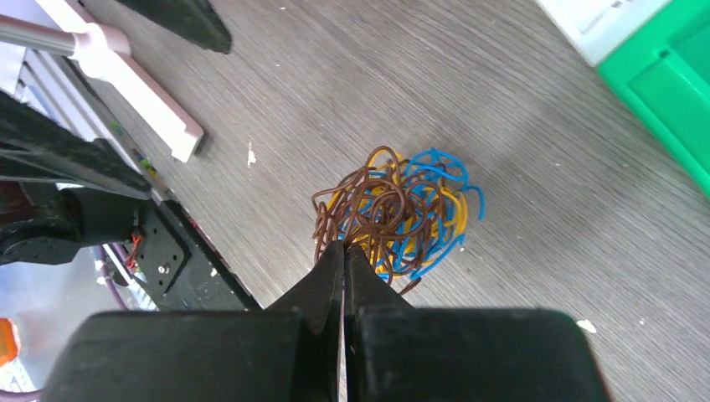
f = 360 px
If I'm looking through this camera, how far away is the spot at <592, 200>?
20.7 cm
More than 60 cm between the camera and the spot at <393, 25>?
nope
The spot at <672, 376> — depth?
19.7 cm
